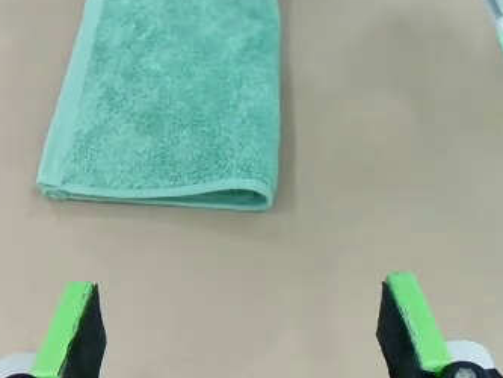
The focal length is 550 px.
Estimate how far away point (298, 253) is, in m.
0.352
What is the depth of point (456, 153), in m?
0.409
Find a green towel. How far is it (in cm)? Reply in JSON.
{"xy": [166, 120], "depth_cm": 39.6}
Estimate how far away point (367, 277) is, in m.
0.345
